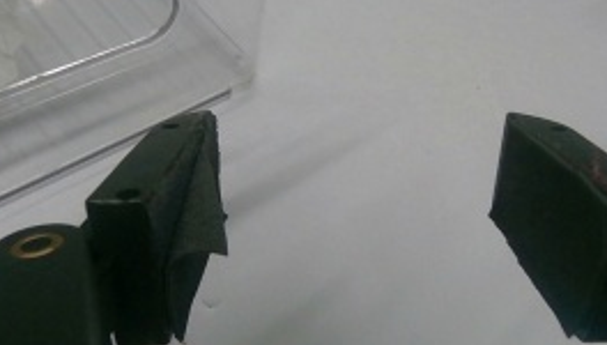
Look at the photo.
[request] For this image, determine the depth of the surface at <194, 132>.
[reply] about 95 millimeters
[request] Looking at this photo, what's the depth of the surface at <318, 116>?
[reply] about 179 millimeters
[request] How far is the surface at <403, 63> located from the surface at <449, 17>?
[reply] about 45 millimeters
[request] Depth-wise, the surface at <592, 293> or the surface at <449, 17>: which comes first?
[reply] the surface at <592, 293>
